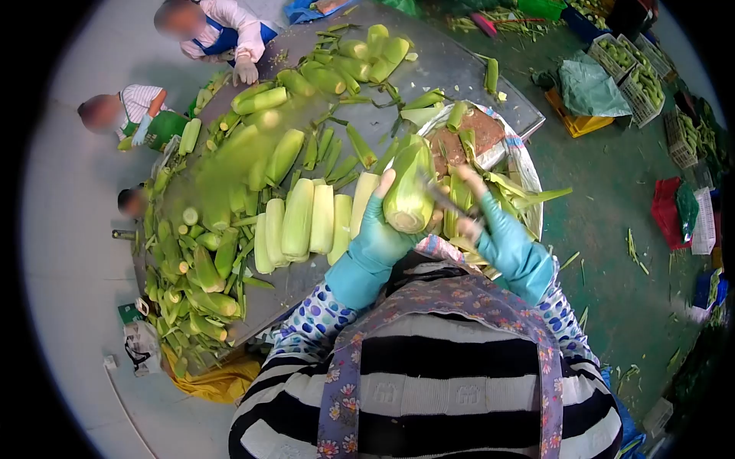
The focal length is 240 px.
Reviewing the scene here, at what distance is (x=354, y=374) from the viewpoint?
0.170 meters

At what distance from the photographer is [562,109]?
1267 mm

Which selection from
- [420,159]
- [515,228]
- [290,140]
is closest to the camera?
[515,228]

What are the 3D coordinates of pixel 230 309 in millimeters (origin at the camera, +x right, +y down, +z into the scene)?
(-559, 297, 707)

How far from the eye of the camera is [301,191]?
1.789 ft

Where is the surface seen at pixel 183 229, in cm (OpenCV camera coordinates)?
(-83.2, 0.2, 73.1)

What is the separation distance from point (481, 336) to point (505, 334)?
0.076 feet

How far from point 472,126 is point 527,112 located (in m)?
0.231

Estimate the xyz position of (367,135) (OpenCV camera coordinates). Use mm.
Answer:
(-40, -287, 686)

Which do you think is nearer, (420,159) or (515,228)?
(515,228)

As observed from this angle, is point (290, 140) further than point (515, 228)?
Yes

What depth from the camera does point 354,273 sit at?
350mm

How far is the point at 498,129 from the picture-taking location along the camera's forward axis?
0.537 meters

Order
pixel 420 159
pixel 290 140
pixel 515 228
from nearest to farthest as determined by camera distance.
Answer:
pixel 515 228
pixel 420 159
pixel 290 140

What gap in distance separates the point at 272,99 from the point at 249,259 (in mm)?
594

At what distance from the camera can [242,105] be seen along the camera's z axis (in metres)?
0.672

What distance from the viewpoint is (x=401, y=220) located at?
0.319 m

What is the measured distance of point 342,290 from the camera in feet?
1.145

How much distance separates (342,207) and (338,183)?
98mm

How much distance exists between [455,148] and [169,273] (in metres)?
1.306

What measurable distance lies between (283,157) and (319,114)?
0.662 ft

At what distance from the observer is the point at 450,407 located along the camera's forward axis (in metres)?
0.136
